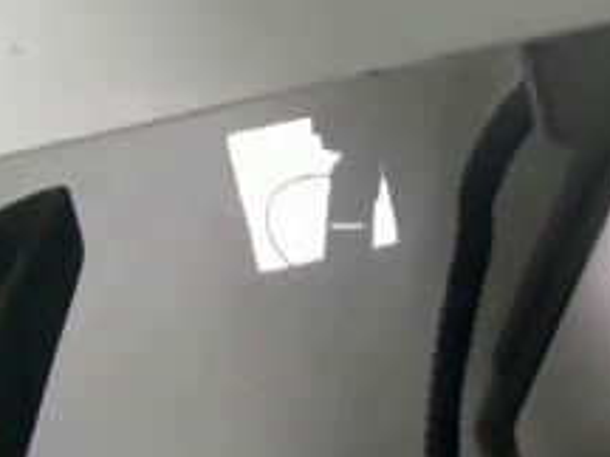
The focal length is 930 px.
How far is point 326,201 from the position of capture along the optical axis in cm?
61.7

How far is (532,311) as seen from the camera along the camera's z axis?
429 millimetres

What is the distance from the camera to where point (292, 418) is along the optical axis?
63.7cm

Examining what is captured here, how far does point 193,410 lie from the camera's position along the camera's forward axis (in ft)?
2.11

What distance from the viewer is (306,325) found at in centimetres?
62.1

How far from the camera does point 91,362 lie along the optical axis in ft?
2.10

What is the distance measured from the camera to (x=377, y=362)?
0.62m

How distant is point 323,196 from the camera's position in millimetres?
617

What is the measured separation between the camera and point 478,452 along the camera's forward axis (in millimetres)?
471
